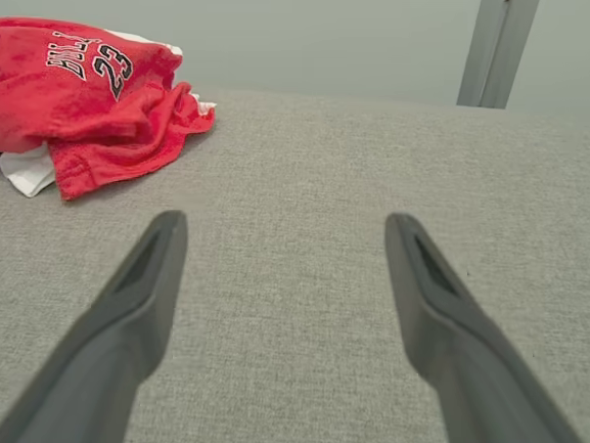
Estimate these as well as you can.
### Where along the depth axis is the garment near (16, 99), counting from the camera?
29.5 cm.

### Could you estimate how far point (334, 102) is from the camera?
45.1 cm.

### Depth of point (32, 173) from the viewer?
31.2 cm.

